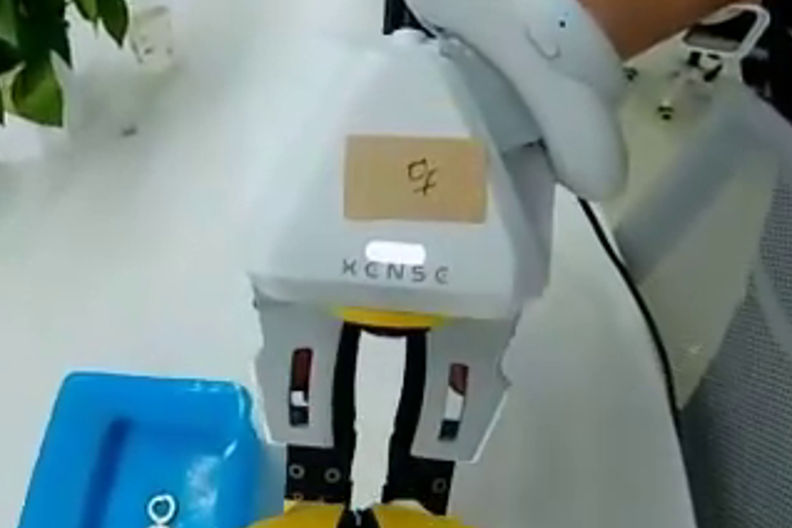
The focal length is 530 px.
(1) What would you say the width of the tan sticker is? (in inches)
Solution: Around 0.6 inches, I'd say.
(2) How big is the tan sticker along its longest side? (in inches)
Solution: Best guess, 1.0 inches.
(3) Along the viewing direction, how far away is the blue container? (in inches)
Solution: The blue container sits about 11.7 inches away.
